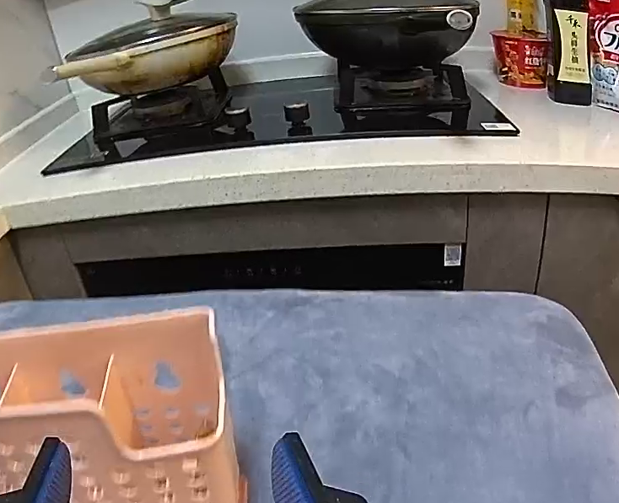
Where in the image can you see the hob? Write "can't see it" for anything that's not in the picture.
(277, 119)

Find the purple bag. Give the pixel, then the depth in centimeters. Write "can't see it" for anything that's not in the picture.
can't see it

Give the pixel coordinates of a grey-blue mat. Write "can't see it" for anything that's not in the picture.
(419, 413)

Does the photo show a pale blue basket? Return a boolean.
false

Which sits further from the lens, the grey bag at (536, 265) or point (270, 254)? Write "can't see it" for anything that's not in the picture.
can't see it

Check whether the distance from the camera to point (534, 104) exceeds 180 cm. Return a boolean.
false

